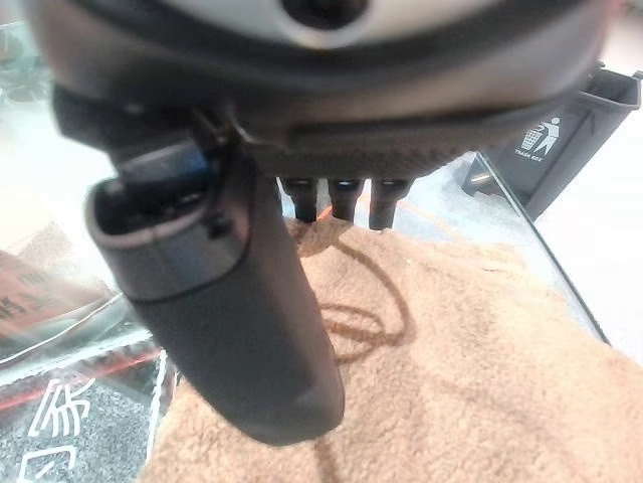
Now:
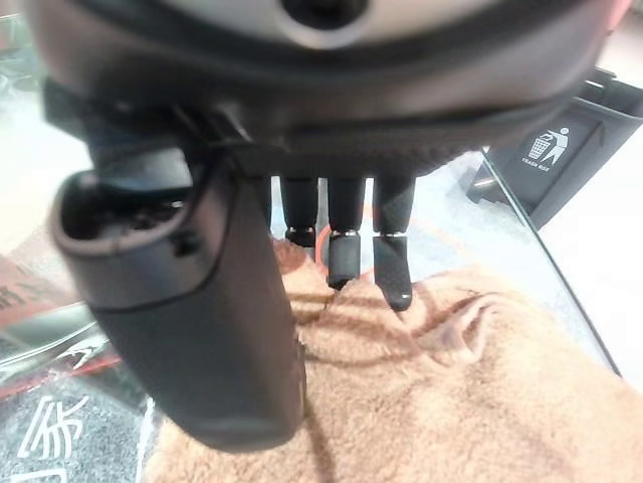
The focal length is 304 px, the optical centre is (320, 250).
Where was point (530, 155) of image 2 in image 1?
[523, 146]
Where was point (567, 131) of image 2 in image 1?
[558, 121]
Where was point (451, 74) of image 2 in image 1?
on the gripper
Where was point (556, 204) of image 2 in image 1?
[550, 194]
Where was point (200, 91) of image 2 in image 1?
on the gripper
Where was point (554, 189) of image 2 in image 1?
[547, 179]
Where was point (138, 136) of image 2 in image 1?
on the gripper
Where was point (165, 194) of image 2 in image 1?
on the gripper
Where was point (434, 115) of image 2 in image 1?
on the gripper
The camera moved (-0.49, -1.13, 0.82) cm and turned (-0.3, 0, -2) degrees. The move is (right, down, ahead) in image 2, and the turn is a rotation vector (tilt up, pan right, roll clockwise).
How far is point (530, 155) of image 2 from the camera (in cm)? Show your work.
Match in image 1: (523, 146)
Lens distortion: small
Corrected for the turn = (523, 146) rotated by (0.3, 0, 2) degrees = (527, 151)
Disparity in y = 151 - 155 = -4 px, too small to triangulate
Depth by eye ≈ 77.5 cm
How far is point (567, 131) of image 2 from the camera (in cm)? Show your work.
Match in image 1: (558, 121)
Lens distortion: small
Corrected for the turn = (558, 121) rotated by (0.3, 0, 2) degrees = (563, 128)
Disparity in x = 563 - 567 = -4 px, too small to triangulate
Depth by eye ≈ 70.3 cm
